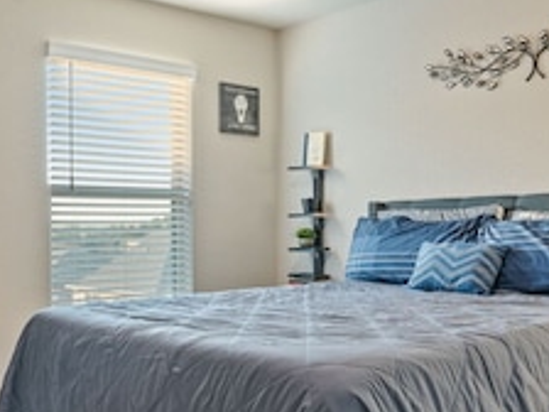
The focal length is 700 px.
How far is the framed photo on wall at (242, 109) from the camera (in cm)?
452.3
